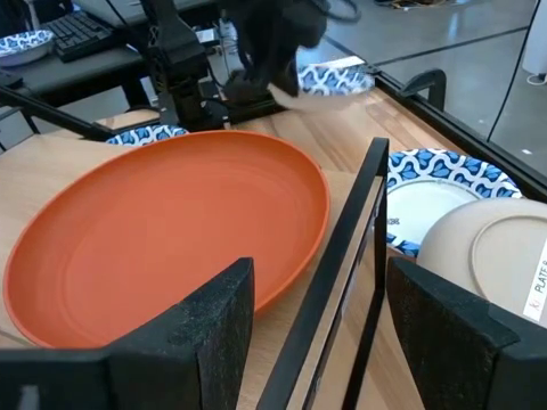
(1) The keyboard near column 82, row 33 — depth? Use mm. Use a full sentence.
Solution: Relative to the camera, the keyboard near column 82, row 33 sits at a depth of 1015 millimeters.
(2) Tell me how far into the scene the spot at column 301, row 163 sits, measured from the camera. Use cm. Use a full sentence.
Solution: Measured from the camera, the spot at column 301, row 163 is 25.7 centimeters away.
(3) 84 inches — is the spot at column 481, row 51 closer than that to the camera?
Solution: no
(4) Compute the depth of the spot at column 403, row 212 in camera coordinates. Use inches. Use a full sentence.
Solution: The range from the camera to the spot at column 403, row 212 is 17.6 inches.
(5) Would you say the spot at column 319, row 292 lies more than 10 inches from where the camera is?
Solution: no
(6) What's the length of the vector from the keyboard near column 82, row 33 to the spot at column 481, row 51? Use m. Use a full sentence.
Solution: As the crow flies, the keyboard near column 82, row 33 to the spot at column 481, row 51 is 3.010 meters.
